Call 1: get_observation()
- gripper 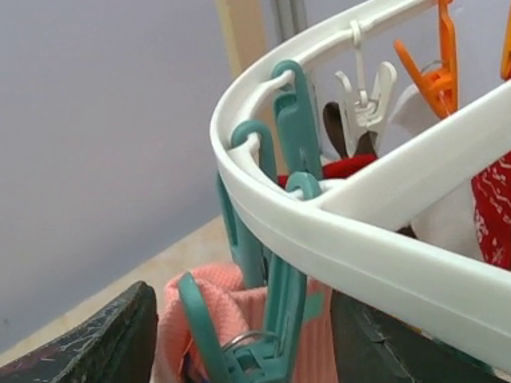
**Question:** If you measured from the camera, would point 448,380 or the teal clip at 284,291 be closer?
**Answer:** point 448,380

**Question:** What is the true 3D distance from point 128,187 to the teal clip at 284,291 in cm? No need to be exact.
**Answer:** 64

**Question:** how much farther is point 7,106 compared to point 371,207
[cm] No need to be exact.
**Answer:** 50

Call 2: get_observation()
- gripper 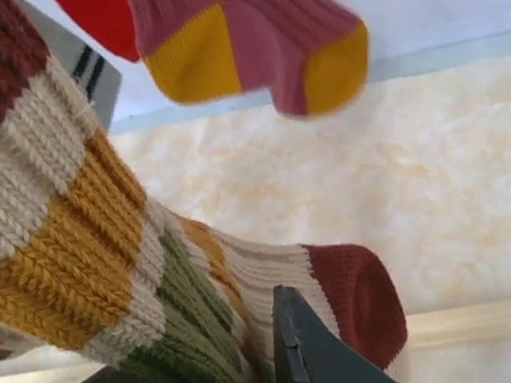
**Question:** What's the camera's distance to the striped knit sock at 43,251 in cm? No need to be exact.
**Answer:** 7

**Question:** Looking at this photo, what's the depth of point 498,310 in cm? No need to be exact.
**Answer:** 35

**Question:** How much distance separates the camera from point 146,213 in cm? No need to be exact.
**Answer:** 9

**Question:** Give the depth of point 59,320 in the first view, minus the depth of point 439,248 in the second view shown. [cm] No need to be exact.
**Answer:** 33

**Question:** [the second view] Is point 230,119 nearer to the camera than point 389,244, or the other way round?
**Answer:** point 389,244

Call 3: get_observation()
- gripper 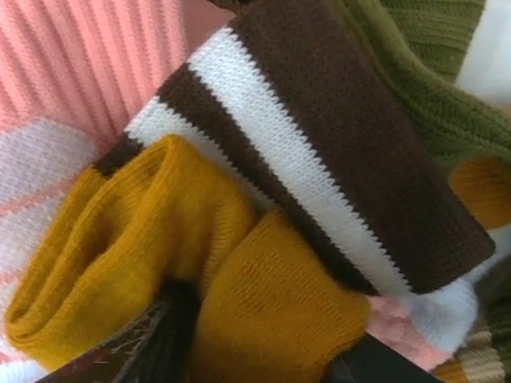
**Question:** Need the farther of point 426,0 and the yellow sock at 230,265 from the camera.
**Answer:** point 426,0

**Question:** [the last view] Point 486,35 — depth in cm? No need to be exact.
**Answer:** 17

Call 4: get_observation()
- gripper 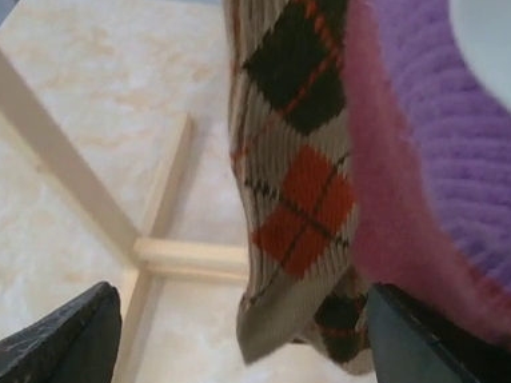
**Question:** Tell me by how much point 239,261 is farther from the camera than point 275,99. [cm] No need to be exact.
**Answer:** 26

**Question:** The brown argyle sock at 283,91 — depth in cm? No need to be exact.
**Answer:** 14

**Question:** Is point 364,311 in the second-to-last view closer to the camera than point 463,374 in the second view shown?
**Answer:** Yes.

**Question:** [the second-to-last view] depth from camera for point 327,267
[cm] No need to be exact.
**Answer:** 11

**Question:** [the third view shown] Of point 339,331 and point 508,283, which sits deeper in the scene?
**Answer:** point 508,283

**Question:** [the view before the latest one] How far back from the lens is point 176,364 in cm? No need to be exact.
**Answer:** 11

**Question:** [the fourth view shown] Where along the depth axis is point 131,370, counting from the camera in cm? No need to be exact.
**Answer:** 41

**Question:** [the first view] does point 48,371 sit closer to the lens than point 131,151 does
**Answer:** Yes.

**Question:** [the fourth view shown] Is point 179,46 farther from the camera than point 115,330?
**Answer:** Yes.

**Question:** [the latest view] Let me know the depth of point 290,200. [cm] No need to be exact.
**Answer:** 16

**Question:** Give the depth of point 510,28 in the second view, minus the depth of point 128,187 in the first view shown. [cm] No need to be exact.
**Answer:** -35

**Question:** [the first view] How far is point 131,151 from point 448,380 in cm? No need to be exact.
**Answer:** 70

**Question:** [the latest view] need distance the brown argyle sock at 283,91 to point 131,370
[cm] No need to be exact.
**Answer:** 32

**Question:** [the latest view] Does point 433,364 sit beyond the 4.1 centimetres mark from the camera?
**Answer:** Yes.

